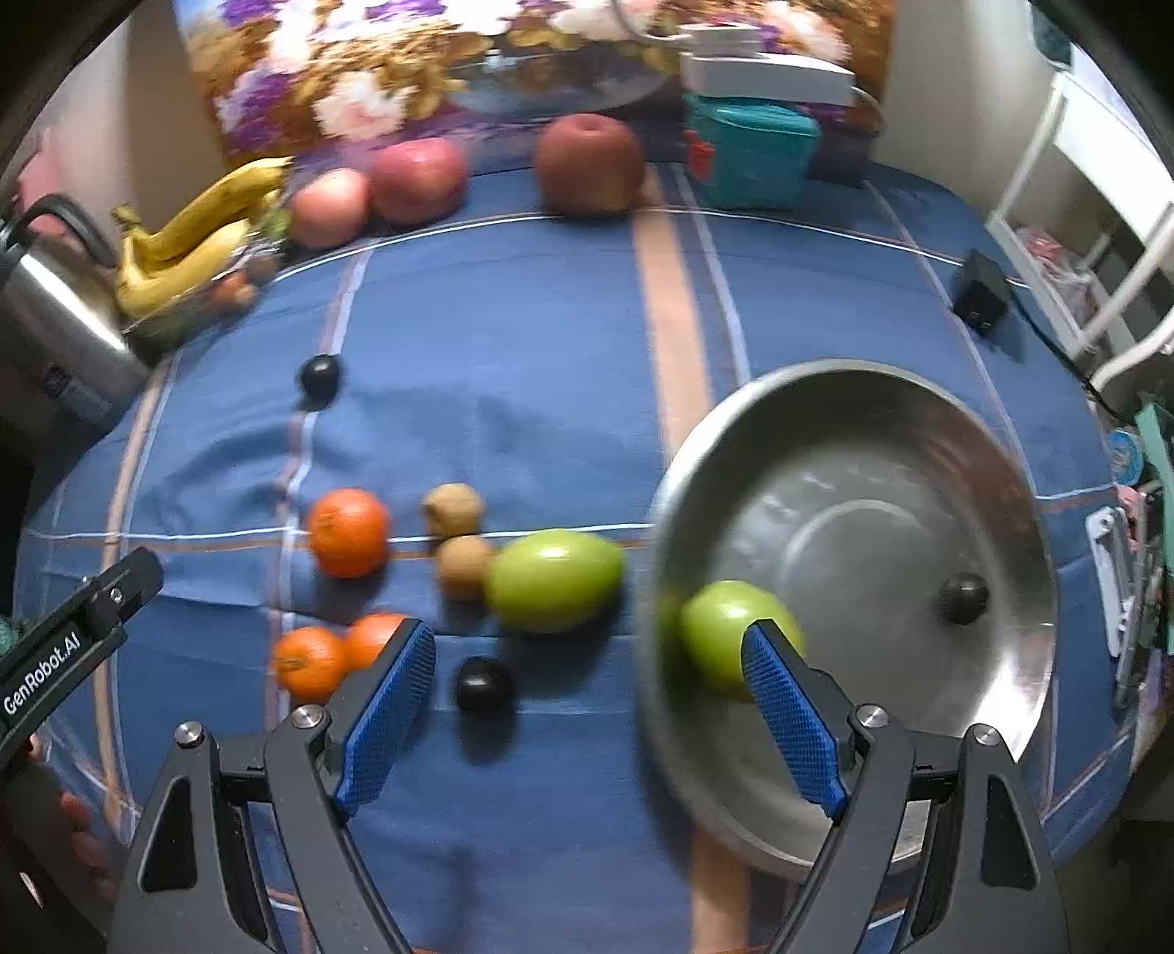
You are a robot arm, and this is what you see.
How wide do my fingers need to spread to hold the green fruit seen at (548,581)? About 5.0 cm.
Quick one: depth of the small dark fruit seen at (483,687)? That's 15.7 cm.
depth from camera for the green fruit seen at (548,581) Roughly 15.8 cm.
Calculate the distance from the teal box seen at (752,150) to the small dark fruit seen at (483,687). Best guess: 34.6 cm.
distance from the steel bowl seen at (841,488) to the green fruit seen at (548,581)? My estimate is 14.8 cm.
